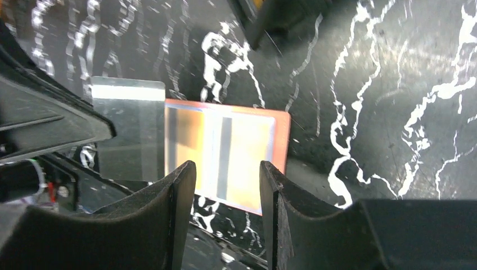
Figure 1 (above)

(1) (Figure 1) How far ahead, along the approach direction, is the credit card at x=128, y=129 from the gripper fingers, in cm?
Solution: 4.6 cm
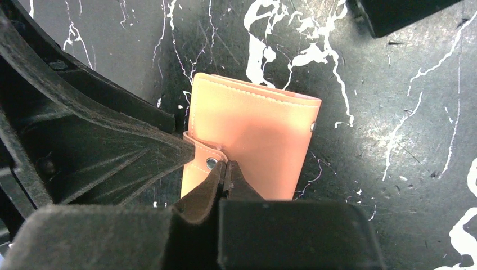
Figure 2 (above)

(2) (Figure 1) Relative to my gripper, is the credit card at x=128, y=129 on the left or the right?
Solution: left
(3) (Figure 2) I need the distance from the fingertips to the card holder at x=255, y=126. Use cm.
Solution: 3.1 cm
